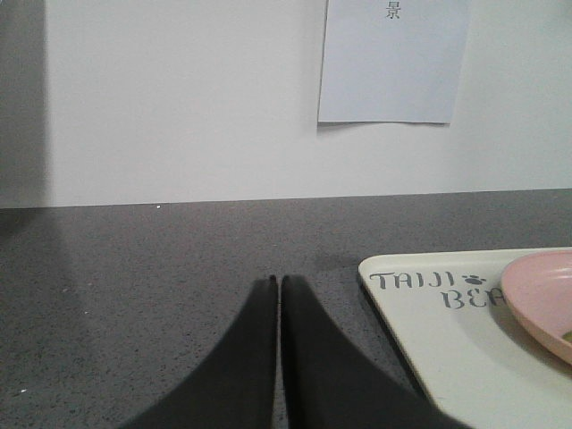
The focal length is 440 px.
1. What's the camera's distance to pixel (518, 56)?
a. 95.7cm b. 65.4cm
b
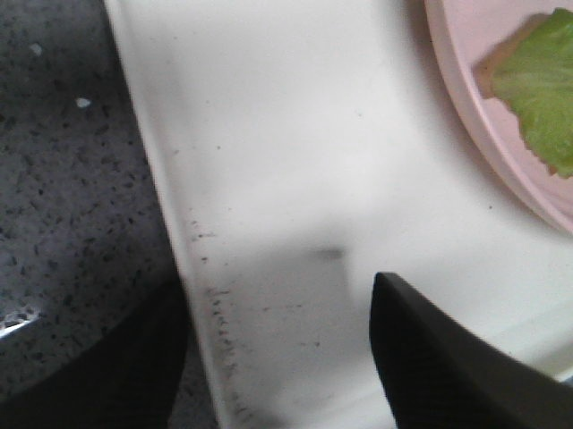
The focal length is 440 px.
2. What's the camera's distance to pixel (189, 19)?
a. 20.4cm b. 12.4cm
b
